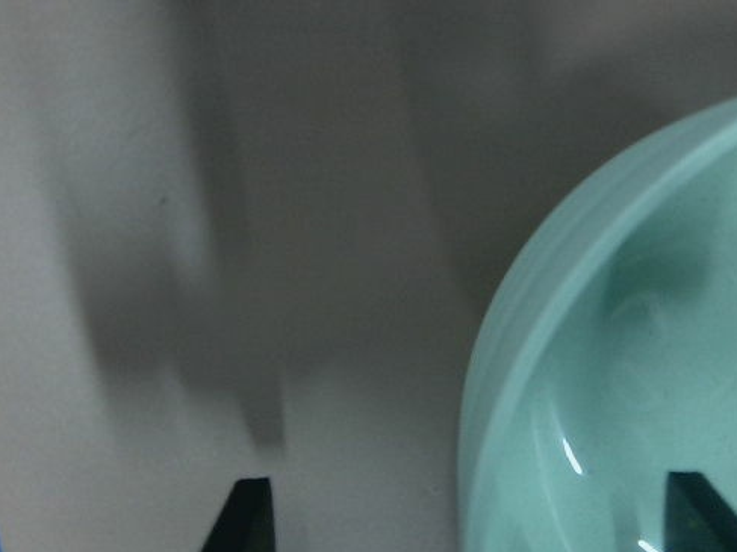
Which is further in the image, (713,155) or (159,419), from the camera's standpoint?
(159,419)

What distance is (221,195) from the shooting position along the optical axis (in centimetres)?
15.9

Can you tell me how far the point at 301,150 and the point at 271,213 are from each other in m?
0.016

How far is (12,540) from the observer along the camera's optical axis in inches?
7.01

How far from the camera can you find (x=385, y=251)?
0.167 metres

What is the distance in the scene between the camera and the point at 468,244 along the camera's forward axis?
0.169 metres

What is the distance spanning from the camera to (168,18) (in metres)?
0.147

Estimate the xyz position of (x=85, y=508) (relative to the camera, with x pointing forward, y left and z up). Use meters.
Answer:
(0.178, 0.069, -0.057)

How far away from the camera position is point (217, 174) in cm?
15.7

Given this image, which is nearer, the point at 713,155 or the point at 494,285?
the point at 713,155

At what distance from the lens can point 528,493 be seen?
17.1 cm

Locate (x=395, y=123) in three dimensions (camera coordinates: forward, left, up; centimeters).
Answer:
(15.8, -0.6, 3.5)

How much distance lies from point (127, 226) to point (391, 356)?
0.224ft

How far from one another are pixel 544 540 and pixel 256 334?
0.284ft

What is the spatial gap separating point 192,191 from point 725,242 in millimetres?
126

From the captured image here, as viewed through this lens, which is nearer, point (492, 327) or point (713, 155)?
point (713, 155)

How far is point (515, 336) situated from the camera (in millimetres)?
157

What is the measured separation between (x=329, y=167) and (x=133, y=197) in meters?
0.043

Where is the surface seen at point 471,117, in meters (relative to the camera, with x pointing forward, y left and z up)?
(0.160, -0.024, 0.037)

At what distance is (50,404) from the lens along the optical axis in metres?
0.169

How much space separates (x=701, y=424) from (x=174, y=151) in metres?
0.146
